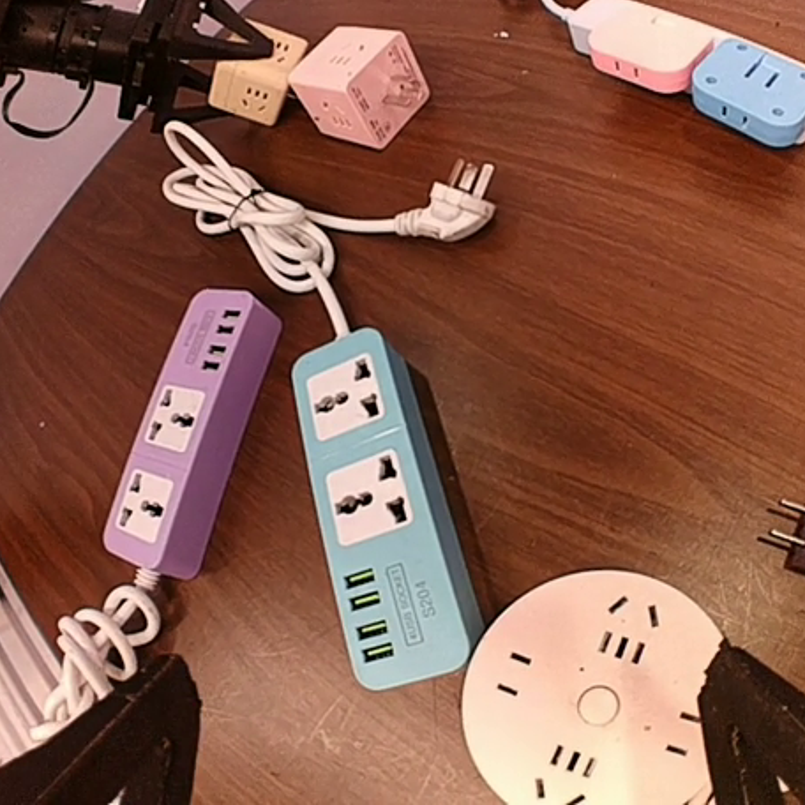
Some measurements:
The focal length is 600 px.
What's the left-right and up-down distance between where the gripper is pointing and the blue plug seen at x=756, y=90 in centimeters? A rough figure will do. Answer in a sentence. -> You'd go 16 centimeters to the right and 12 centimeters up.
Please report the left/right offset of the purple power strip from the gripper. Use centimeters. A rough figure will do. Tell me briefly. -> 14 centimeters to the left, more or less.
If we only count the gripper's forward direction, how far is the blue plug seen at x=756, y=90 from the fingertips in centimeters? A rough figure will do. Tell me briefly. -> 23 centimeters more.
